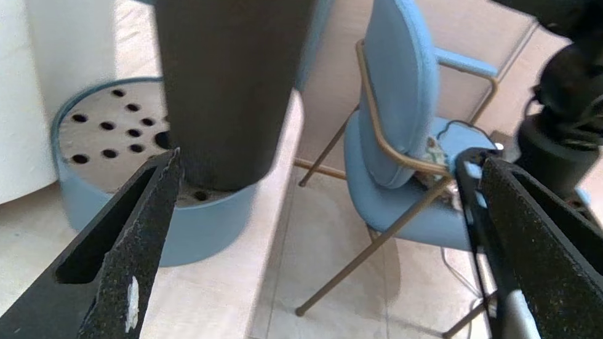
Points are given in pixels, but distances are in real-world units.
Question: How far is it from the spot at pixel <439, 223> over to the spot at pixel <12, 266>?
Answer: 0.818 metres

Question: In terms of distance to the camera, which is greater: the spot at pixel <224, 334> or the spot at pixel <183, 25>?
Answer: The spot at pixel <224, 334>

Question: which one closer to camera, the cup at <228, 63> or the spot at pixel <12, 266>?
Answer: The cup at <228, 63>

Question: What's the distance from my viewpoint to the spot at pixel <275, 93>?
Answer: 0.189 metres

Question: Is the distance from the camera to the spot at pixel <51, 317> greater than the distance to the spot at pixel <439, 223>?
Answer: No

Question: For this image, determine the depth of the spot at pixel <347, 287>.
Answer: 1.196 metres

